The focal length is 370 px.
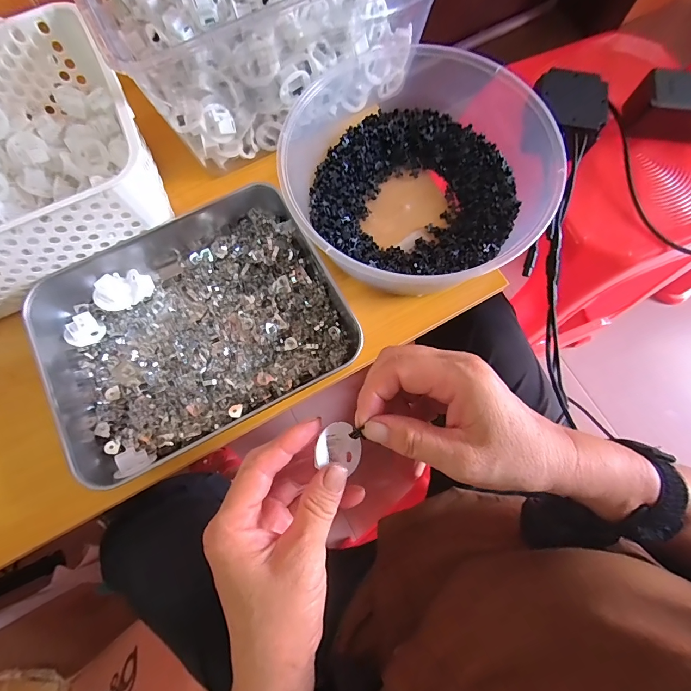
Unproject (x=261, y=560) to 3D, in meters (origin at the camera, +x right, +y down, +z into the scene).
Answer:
(-0.043, 0.110, 0.189)

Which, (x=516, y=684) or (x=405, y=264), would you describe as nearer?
(x=516, y=684)

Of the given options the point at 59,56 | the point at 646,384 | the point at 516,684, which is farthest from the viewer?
the point at 646,384

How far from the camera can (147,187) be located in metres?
0.31

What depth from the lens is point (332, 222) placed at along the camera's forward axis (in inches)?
14.44

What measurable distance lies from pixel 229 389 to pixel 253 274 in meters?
0.12

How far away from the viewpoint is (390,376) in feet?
0.67

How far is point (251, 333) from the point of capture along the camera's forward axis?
0.36 metres

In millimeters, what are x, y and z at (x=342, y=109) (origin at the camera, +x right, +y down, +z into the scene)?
(-3, -268, 420)

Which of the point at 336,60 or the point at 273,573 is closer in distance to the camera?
the point at 273,573

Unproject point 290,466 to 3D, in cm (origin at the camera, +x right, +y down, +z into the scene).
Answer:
(-3.6, 7.9, 24.3)

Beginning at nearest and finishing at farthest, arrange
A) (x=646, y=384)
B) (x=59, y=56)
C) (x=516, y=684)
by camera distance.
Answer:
(x=516, y=684) < (x=59, y=56) < (x=646, y=384)

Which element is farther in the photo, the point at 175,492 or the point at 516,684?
the point at 175,492

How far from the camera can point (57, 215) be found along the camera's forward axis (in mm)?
282

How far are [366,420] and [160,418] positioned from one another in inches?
8.76

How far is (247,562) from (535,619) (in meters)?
0.15

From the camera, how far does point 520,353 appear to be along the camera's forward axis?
17.40 inches

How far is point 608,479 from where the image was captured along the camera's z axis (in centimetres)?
20.5

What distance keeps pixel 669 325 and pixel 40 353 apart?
1.60 m

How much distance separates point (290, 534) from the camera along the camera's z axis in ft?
0.65

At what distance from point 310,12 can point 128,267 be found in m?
0.30

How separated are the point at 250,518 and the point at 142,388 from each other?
0.20 m

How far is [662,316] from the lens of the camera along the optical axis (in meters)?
1.21
